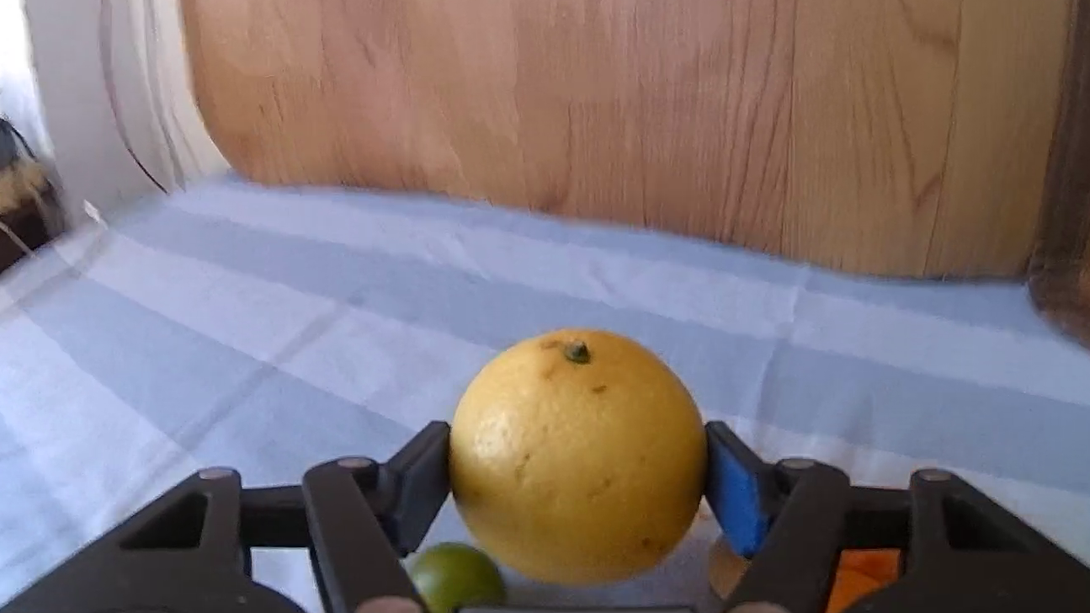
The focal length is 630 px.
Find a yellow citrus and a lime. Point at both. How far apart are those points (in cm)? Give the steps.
Yellow citrus: at (577, 457), depth: about 10.9 cm
Lime: at (455, 573), depth: about 14.1 cm
Offset in the image plane: about 5.0 cm
Depth offset = 14.1 - 10.9 = 3.2 cm
Distance = sqrt(offset in the image plane^2 + depth offset^2) = sqrt(5.0^2 + 3.2^2) = 5.9 cm
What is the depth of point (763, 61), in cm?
30.6
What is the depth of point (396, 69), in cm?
41.8
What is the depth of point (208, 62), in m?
0.498
